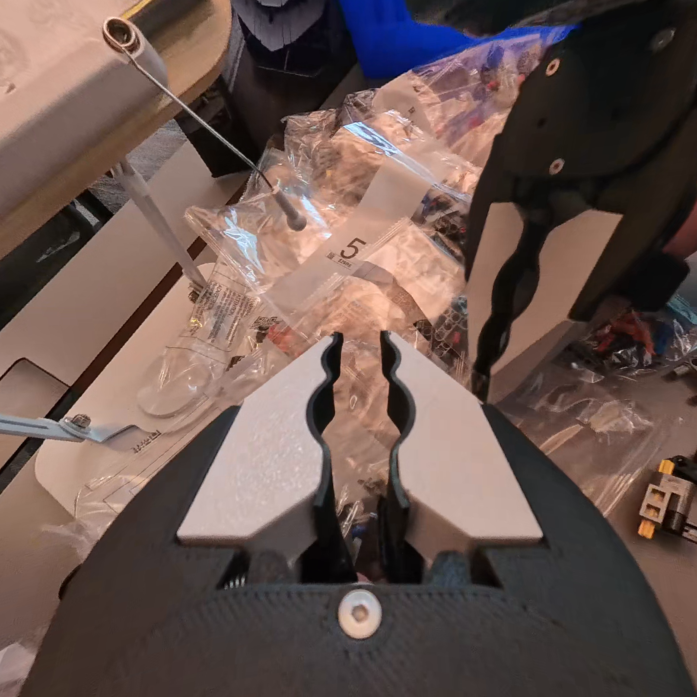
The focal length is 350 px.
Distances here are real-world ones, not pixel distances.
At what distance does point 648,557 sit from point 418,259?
205mm

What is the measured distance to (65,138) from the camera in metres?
0.139

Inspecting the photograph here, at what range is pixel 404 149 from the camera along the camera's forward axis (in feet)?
0.925

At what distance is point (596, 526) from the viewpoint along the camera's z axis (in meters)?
0.060

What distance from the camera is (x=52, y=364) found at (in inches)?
13.45

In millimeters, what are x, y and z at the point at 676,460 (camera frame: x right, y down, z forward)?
(162, 55, 161)

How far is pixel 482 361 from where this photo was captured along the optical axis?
0.584ft

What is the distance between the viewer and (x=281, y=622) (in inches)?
1.81

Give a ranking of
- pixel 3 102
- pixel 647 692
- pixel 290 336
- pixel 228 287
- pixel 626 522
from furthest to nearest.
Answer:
pixel 228 287
pixel 290 336
pixel 626 522
pixel 3 102
pixel 647 692

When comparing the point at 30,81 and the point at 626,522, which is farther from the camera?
the point at 626,522

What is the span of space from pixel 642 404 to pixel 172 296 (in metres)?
0.371

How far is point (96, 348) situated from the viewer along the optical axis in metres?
0.335

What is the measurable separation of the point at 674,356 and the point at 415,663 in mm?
234

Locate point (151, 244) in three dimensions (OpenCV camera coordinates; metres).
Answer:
(-0.216, -0.112, 0.402)

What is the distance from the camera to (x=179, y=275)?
0.360 meters

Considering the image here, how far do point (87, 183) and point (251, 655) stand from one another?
0.606 feet

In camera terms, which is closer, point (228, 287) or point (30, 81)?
point (30, 81)
